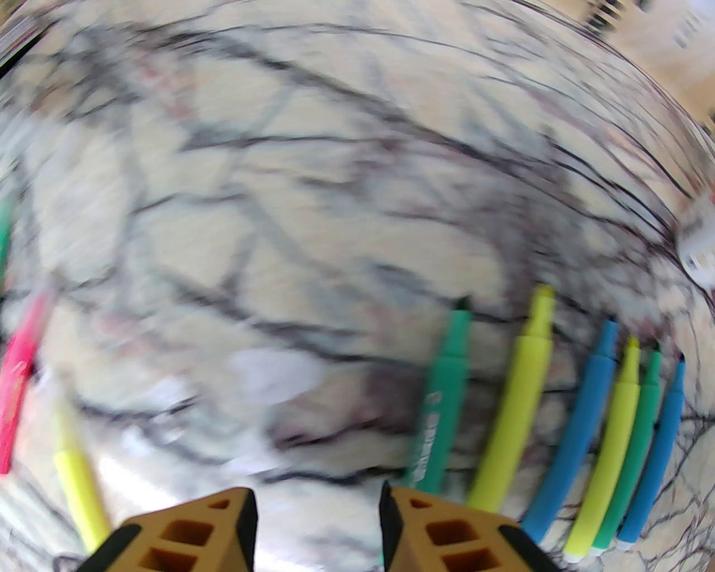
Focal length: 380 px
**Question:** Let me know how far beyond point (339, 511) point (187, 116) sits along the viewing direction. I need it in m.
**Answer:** 0.042

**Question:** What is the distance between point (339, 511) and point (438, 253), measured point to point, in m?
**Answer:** 0.120

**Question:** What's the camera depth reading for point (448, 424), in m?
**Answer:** 0.132

